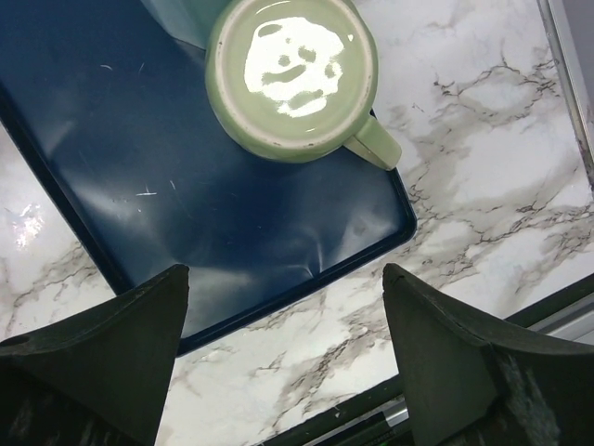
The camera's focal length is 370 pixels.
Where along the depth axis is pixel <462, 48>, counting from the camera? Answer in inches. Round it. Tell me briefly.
It's roughly 10 inches from the lens.

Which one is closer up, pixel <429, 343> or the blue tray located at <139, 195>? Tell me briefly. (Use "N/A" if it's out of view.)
pixel <429, 343>

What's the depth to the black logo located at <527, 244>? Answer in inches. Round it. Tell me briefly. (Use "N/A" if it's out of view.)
N/A

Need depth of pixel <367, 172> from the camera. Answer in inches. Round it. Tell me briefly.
It's about 10 inches away.

